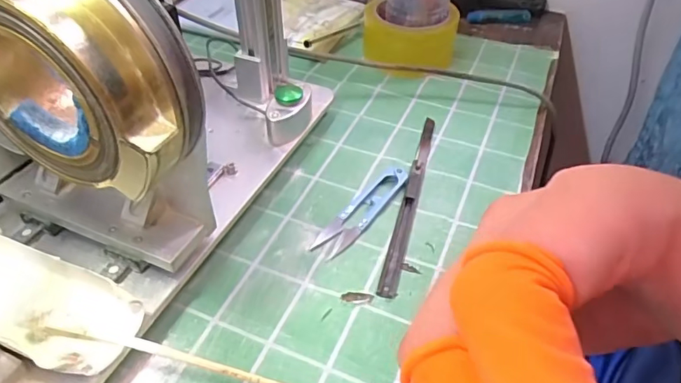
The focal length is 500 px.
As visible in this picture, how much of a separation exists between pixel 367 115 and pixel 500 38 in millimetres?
224

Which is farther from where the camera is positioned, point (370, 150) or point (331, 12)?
point (331, 12)

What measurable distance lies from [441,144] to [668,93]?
1.111ft

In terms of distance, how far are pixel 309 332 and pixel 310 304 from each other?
0.063 feet

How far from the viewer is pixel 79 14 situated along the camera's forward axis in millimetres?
201

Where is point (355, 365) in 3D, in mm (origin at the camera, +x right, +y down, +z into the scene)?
(9, 100, 287)

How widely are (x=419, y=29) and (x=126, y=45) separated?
1.137 ft

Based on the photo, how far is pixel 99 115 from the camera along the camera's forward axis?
207 millimetres

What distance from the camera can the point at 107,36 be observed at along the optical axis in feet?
0.669

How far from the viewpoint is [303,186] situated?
39.6cm

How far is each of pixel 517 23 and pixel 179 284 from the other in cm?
50.7

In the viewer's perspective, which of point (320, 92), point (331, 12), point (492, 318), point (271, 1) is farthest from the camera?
point (331, 12)

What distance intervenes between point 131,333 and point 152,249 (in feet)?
0.162

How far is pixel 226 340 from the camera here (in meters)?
0.299

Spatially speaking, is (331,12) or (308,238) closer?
(308,238)

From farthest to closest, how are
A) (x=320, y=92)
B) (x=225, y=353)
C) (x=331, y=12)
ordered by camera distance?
(x=331, y=12) > (x=320, y=92) > (x=225, y=353)

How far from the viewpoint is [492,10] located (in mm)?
607

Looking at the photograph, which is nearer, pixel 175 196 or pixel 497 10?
pixel 175 196

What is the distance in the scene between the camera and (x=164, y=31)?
8.28 inches

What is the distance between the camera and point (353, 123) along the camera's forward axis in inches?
17.96

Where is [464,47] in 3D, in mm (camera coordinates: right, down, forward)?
(139, -161, 556)

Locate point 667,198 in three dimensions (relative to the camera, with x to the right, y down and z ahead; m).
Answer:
(0.076, 0.002, 0.116)

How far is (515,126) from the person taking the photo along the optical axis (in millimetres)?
457
